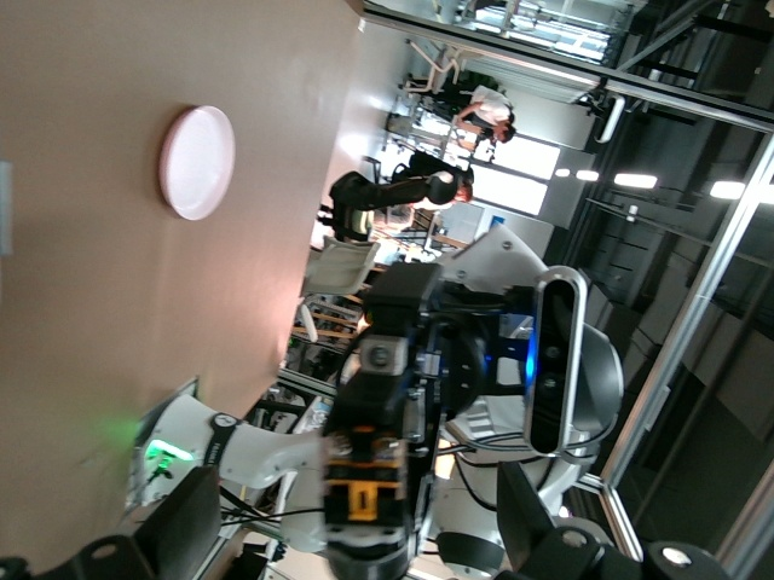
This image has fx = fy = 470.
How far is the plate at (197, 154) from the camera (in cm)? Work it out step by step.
Real size ≈ 18.5 cm
Edge pixels: (197, 108), (197, 219)
Size in pixels = 219 − 108 = 111 px
Distance from the camera = focal length × real size / size in pixels = 470 × 18.5 / 111 = 78.3 cm
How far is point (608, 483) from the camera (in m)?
1.576
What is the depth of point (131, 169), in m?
0.633
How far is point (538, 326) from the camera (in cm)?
29.4
